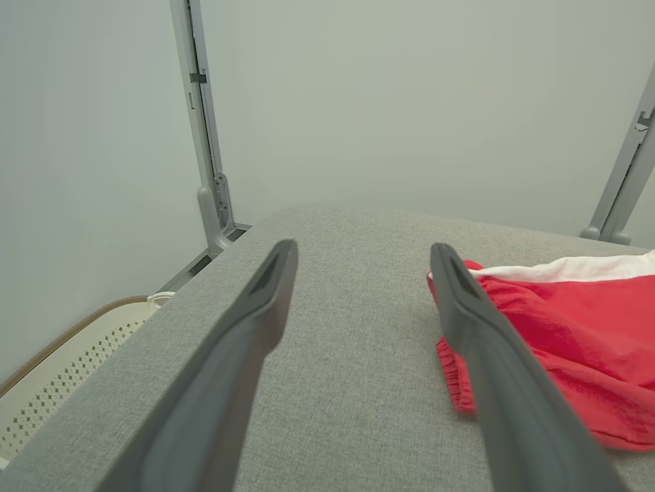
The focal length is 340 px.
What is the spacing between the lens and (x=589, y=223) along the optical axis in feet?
2.367

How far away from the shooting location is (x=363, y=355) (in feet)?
0.863

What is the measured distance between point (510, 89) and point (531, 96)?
1.81 inches

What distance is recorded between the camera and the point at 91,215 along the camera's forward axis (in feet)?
1.903

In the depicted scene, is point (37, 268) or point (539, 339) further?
point (37, 268)

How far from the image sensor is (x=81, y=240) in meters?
0.569

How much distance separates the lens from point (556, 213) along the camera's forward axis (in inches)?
28.95

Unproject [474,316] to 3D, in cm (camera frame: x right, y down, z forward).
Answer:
(3.5, 1.7, 7.8)

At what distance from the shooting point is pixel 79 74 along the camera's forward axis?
51.5cm

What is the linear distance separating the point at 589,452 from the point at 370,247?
0.346 meters

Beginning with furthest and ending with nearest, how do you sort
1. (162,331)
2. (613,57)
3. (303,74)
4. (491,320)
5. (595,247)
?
(303,74), (613,57), (595,247), (162,331), (491,320)

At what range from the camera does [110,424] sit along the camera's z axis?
0.234 meters

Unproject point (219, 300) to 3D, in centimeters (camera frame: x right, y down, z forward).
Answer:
(-10.4, 5.3, 33.5)

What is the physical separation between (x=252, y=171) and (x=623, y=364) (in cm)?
88.2

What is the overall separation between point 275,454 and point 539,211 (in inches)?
30.80

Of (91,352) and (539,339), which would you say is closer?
(539,339)

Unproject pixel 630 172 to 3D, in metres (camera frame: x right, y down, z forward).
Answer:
(0.646, -0.156, 0.645)

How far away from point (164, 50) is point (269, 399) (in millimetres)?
711

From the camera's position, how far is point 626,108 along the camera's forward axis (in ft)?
1.946

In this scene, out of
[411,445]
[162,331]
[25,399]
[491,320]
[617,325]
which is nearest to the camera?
[491,320]

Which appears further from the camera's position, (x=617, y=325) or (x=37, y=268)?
(x=37, y=268)

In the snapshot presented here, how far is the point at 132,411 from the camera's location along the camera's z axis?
0.241 m

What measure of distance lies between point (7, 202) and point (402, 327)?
1.750 ft
